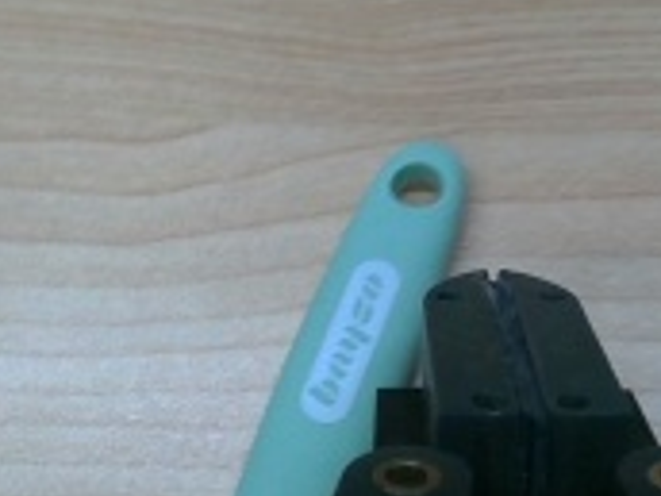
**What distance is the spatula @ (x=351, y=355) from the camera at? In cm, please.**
Looks like 9.8 cm.

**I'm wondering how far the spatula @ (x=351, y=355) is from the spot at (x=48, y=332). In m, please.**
Looks like 0.059 m.

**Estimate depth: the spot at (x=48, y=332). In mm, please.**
The depth is 135 mm.

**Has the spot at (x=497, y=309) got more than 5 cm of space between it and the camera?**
Yes

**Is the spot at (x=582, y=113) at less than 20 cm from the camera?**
Yes

